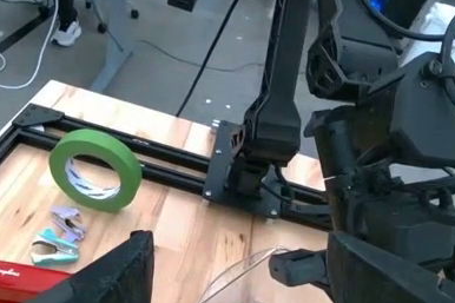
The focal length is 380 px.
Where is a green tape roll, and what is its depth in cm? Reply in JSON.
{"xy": [86, 142], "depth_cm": 47.0}
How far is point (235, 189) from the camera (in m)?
0.600
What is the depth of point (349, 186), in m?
0.317
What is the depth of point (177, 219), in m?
0.570
